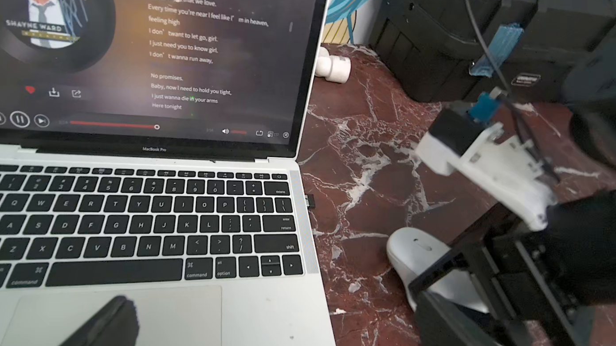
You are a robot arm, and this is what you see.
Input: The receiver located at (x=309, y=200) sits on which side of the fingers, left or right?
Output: Easy: right.
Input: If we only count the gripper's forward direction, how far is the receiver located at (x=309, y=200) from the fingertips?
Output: About 18.3cm, forward only.
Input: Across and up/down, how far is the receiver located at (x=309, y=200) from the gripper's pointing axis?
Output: The gripper should go 3.5cm to the right and 10.4cm down.
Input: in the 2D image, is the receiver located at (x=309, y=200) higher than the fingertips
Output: Yes.
